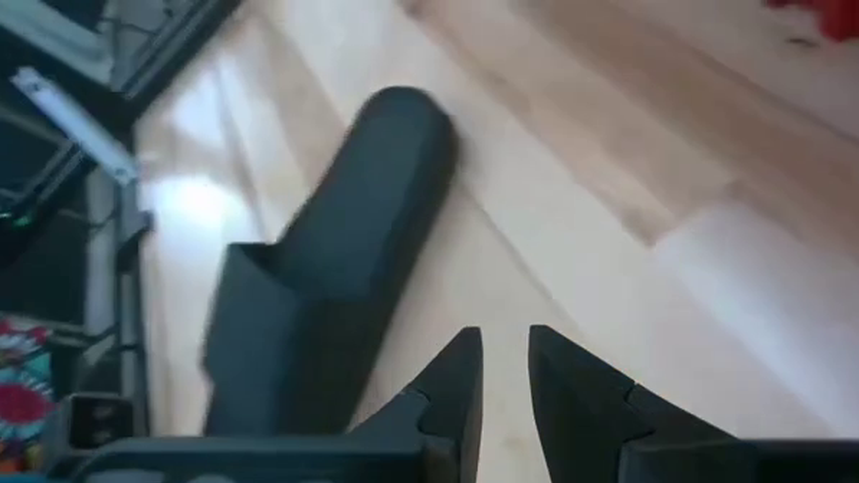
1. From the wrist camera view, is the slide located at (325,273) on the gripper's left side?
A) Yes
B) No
A) Yes
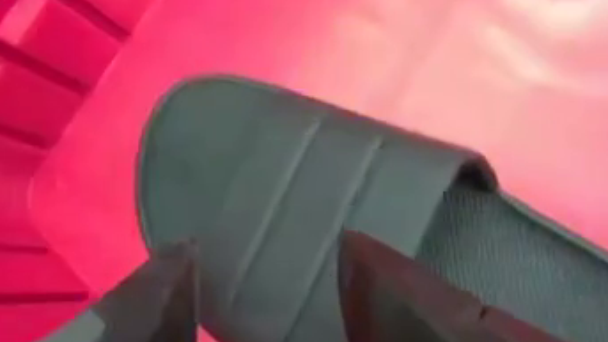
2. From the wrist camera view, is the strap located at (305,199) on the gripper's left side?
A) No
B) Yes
A) No
